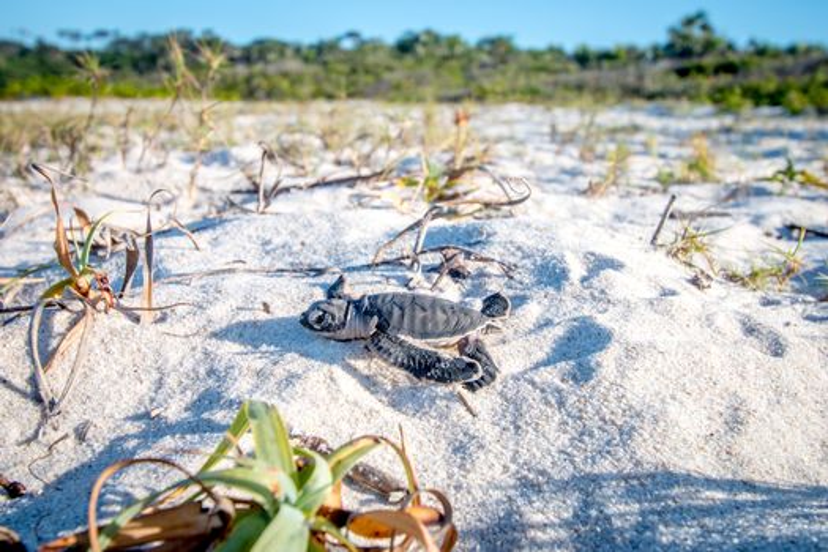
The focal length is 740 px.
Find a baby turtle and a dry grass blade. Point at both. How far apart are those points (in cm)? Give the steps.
Baby turtle: at (414, 327), depth ≈ 28.8 cm
Dry grass blade: at (149, 261), depth ≈ 30.9 cm
Difference in the image plane ≈ 11.4 cm
Depth difference = 30.9 − 28.8 = 2.1 cm
Straight-line distance = √(difference in the image plane² + depth difference²) = √(11.4² + 2.1²) = 11.6 cm
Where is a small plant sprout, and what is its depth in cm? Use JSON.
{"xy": [82, 294], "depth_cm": 29.5}
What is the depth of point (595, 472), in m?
0.24
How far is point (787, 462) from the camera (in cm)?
24.7
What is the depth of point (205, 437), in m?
0.25
